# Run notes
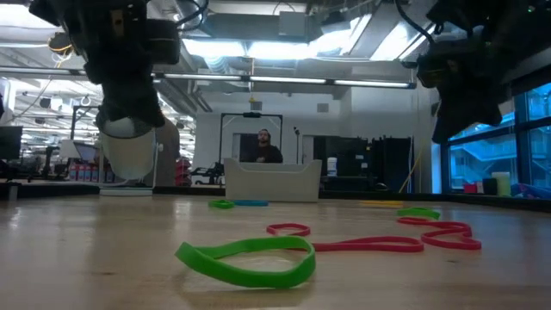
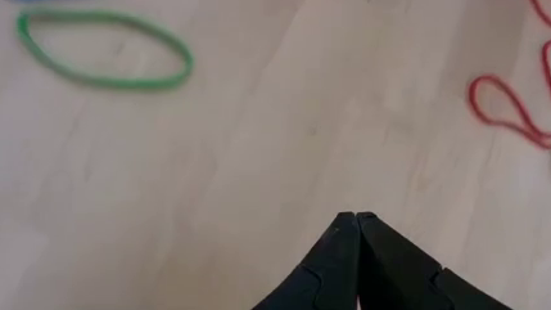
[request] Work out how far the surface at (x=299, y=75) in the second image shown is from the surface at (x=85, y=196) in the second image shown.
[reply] 11.8 cm
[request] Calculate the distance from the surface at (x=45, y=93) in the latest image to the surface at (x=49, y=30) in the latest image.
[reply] 3.0 cm
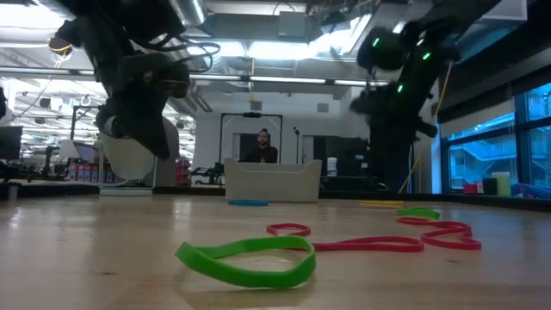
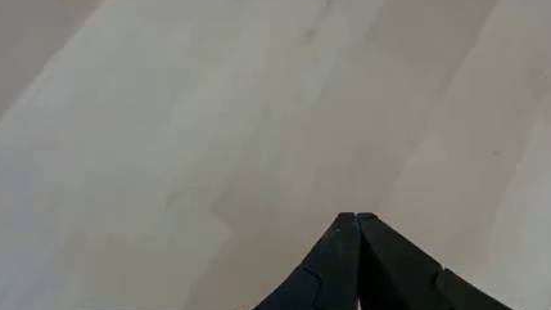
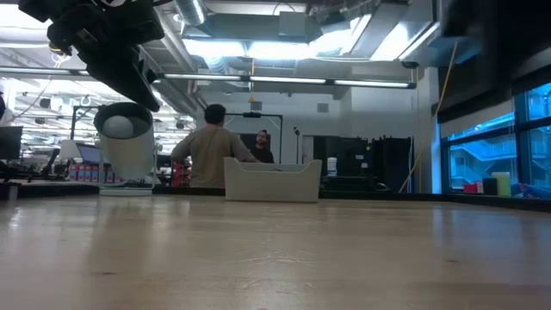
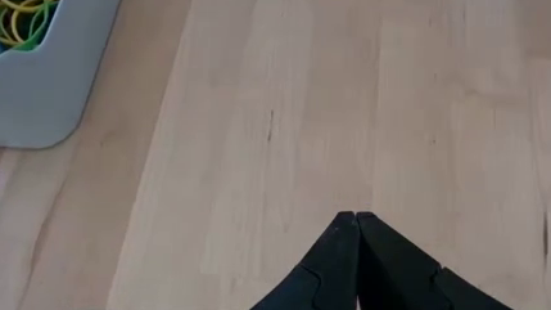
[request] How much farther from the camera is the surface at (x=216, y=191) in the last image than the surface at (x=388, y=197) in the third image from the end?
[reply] 7.6 cm
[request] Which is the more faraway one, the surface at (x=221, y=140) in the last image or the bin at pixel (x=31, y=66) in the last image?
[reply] the surface at (x=221, y=140) in the last image
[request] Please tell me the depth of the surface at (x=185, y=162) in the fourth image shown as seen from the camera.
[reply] 16.4 cm
